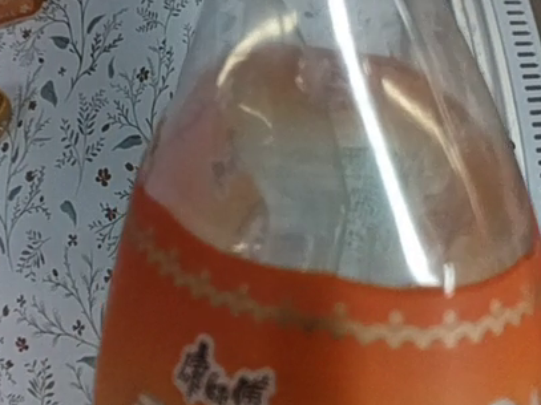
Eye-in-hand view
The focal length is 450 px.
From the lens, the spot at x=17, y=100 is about 44.1cm away.
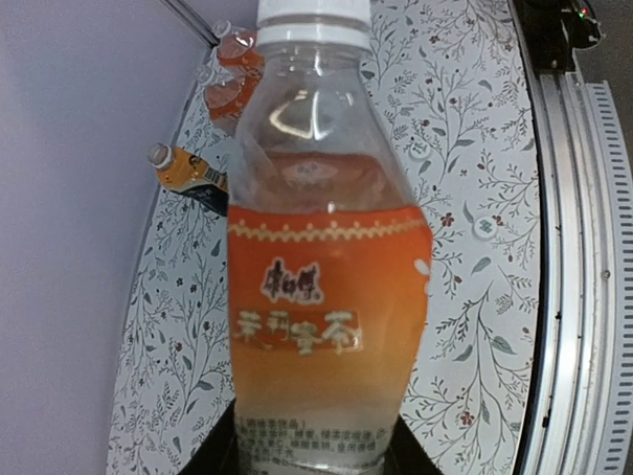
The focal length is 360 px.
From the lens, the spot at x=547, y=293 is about 35.5cm away.
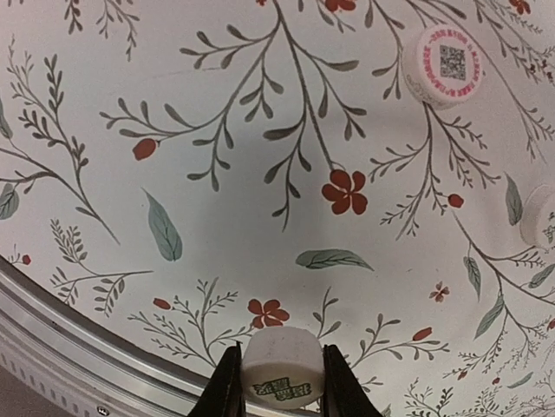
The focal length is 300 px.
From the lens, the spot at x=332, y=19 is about 8.9cm away.
